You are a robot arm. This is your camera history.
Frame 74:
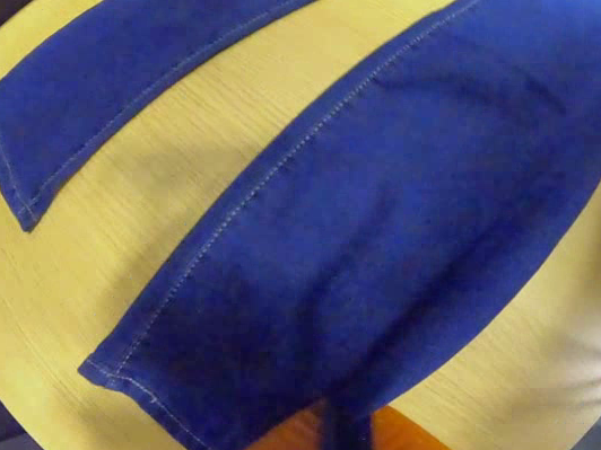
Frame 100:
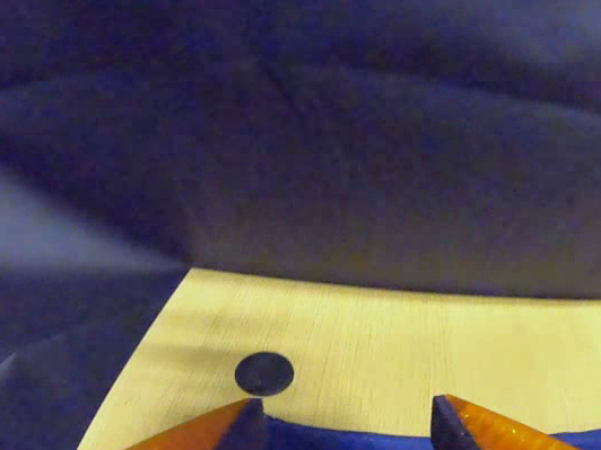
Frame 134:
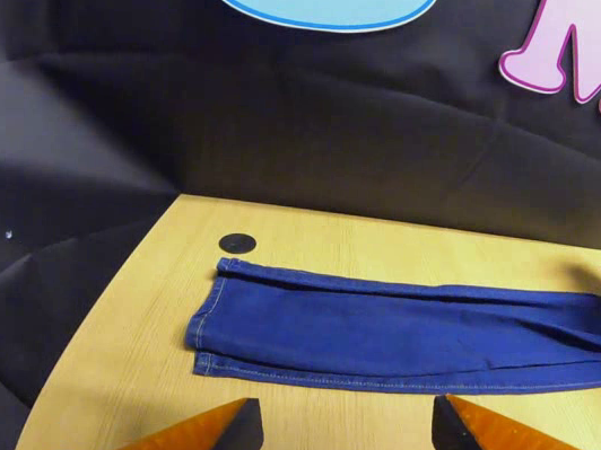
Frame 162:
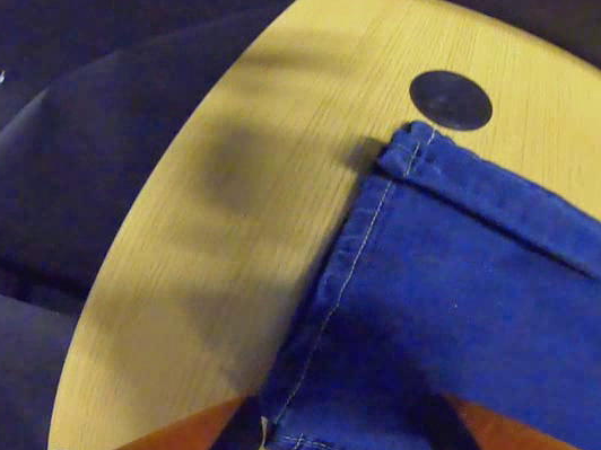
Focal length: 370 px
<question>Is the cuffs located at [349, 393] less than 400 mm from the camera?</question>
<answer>Yep.</answer>
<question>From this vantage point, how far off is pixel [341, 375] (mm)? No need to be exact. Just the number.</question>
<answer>153</answer>
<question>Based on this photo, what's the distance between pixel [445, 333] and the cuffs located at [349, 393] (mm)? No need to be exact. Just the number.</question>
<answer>56</answer>
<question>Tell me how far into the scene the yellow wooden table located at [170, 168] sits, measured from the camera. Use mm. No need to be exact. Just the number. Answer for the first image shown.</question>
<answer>171</answer>
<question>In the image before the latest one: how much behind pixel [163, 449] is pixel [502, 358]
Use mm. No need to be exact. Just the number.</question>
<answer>261</answer>
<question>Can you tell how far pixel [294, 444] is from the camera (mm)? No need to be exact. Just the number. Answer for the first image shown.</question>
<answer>93</answer>
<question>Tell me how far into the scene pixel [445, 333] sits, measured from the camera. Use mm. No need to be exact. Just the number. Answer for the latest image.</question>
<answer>155</answer>
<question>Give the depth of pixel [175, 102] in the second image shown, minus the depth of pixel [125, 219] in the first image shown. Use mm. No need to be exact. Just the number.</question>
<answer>35</answer>
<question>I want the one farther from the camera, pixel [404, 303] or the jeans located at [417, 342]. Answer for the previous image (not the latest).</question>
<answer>pixel [404, 303]</answer>
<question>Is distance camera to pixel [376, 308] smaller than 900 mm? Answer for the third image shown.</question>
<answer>Yep.</answer>
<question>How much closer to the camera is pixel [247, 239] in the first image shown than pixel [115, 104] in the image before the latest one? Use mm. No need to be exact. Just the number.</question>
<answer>291</answer>
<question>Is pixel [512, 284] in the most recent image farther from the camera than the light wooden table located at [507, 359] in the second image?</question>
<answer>Nope.</answer>
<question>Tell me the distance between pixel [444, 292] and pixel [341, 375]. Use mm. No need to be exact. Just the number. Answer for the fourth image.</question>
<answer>67</answer>
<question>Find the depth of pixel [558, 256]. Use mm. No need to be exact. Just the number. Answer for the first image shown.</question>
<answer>153</answer>
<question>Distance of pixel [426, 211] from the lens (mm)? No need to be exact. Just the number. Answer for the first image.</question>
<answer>155</answer>
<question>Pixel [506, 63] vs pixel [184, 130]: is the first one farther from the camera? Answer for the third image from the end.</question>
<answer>Nope.</answer>
